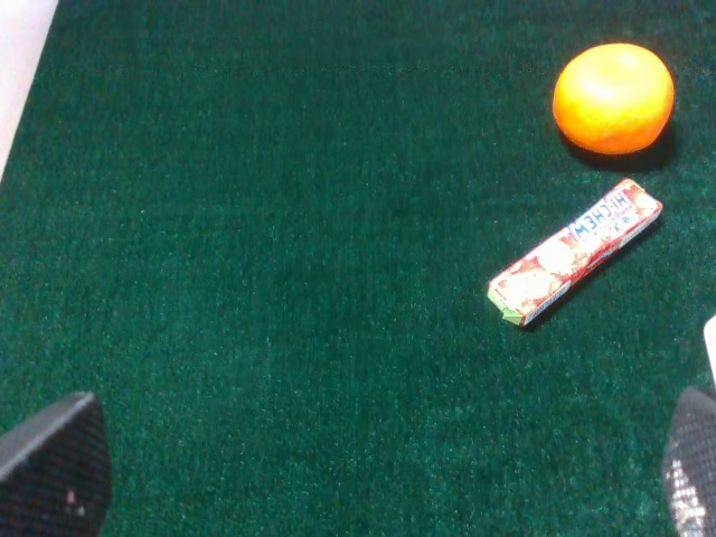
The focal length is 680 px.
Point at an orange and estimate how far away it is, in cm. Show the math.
Location: (612, 103)
Opposite edges: (613, 44), (613, 153)
Size in pixels = 153 - 44 = 109 px
Actual size ≈ 7.1 cm
Distance from the camera = focal length × actual size / size in pixels = 680 × 7.1 / 109 = 44.3 cm
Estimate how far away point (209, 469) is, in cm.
36.6
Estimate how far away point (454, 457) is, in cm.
36.8
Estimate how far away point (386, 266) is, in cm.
43.4
